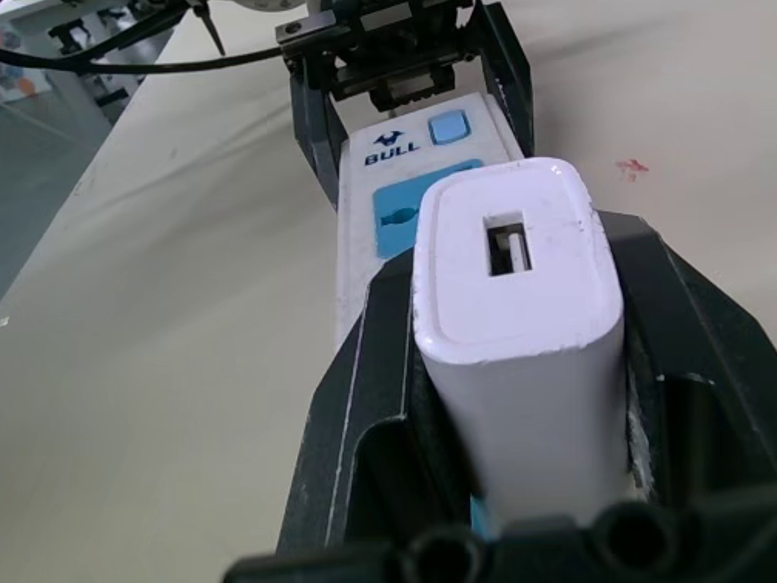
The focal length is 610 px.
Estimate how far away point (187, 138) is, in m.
0.33
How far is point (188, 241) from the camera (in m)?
0.25
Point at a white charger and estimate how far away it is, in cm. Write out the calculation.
Pixel: (517, 293)
Edges: (423, 354), (622, 334)
Apparent span = √((622 - 423)² + (354 - 334)²) = 200 px
Real span ≈ 2.1 cm
Depth = focal length × real span / apparent span = 610 × 2.1 / 200 = 6.4 cm
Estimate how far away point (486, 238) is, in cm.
7.9
